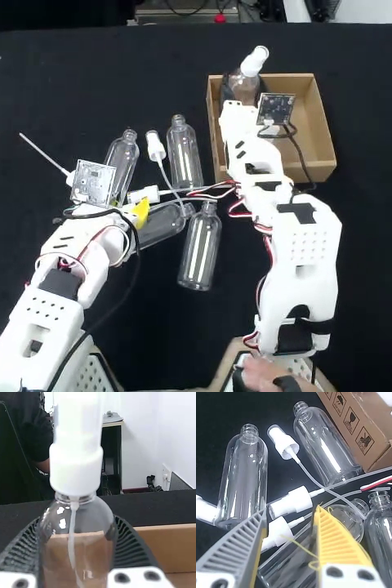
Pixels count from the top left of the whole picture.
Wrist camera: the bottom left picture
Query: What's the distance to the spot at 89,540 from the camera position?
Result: 10.1 centimeters
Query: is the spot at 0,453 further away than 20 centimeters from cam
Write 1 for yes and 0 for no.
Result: 1
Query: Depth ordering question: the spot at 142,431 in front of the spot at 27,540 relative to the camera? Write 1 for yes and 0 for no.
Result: 0
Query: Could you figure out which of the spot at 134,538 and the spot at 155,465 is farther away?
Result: the spot at 155,465
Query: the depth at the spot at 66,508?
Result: 10.1 centimeters
